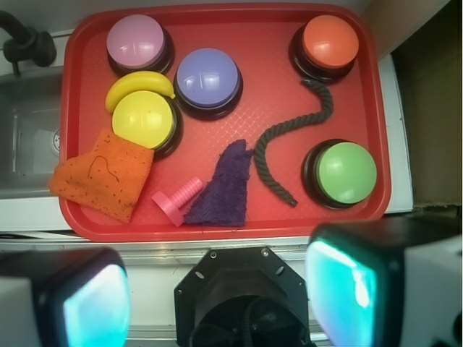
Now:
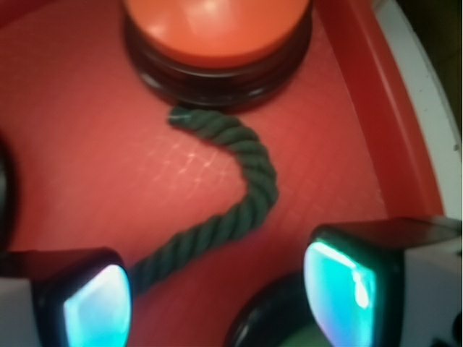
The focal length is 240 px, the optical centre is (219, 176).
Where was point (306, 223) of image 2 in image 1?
[339, 126]
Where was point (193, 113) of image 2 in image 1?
[311, 80]
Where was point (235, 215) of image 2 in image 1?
[318, 115]
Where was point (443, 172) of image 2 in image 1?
[392, 124]
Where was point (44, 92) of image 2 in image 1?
[254, 59]
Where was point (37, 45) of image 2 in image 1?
[252, 39]
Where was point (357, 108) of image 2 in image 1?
[364, 93]
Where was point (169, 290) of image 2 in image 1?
[290, 136]
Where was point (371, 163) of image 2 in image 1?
[365, 113]
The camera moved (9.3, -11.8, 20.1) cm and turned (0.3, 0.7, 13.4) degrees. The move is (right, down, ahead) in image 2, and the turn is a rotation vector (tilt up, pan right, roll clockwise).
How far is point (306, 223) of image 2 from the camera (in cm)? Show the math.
In image 1: (339, 126)
Lens distortion: small
Corrected for the turn = (339, 126) rotated by (-0.3, -0.7, -13.4) degrees = (321, 102)
Disparity in y = 102 − 223 = -121 px
Pixels from centre = 102 − 176 = -74 px
Depth = (focal length × move down − pixels from centre × move ahead) ÷ disparity = (240 × (-11.8) − (-74) × 20.1) ÷ (-121) = (-2832 − (-1487.4)) ÷ (-121) = -1344.6 ÷ (-121) = 11.1 cm
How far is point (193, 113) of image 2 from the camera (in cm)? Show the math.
In image 1: (311, 80)
Lens distortion: small
Corrected for the turn = (311, 80) rotated by (-0.3, -0.7, -13.4) degrees = (283, 64)
Disparity in x = 283 − 193 = 90 px
Pixels from centre = 283 − 219 = 64 px
Depth = (focal length × move right − pixels from centre × move ahead) ÷ disparity = (240 × 9.3 − 64 × 20.1) ÷ 90 = (2232 − 1286.4) ÷ 90 = 945.6 ÷ 90 = 10.5 cm
